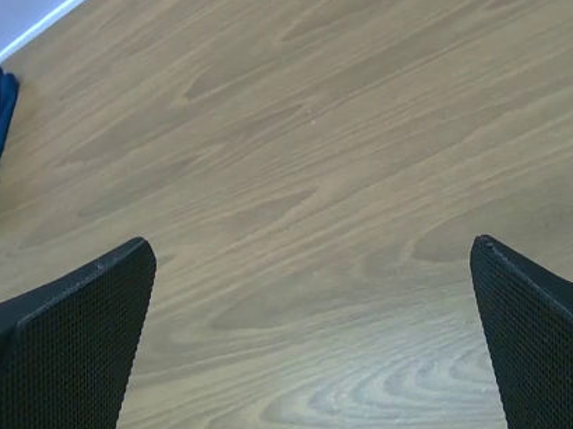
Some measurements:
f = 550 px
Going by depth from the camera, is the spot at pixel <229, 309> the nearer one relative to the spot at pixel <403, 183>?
No
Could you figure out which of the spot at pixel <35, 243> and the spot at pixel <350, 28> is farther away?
spot at pixel <35, 243>
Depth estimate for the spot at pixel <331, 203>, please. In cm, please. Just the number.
36.6
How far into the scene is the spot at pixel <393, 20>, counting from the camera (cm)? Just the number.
38.1
